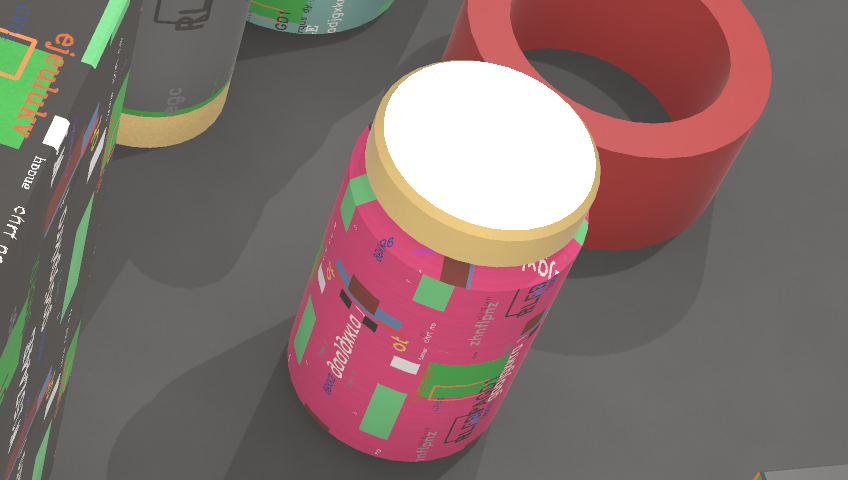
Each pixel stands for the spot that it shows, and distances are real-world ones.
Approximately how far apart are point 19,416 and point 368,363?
133 millimetres

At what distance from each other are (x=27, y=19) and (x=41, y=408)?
12.8cm

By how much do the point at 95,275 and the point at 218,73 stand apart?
76 mm

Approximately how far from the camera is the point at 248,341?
58.0 centimetres

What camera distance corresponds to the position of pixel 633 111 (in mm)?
681

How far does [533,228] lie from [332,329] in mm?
76

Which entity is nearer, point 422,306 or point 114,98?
point 114,98

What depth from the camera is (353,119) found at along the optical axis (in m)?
0.646

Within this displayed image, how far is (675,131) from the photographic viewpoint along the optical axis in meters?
0.611

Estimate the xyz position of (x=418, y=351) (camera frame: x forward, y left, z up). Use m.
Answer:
(0.518, 0.001, -0.030)

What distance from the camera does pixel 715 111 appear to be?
62.1cm

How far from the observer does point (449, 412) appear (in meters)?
0.543

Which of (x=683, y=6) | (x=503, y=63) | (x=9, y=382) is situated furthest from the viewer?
(x=683, y=6)

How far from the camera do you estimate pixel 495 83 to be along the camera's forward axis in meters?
0.515

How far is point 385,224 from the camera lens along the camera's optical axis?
1.633ft

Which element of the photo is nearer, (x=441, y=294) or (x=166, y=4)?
(x=441, y=294)

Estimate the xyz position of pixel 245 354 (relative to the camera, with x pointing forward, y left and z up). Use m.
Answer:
(0.577, 0.053, -0.034)

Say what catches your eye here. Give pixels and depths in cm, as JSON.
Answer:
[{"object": "jar", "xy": [441, 258], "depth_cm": 49.4}]
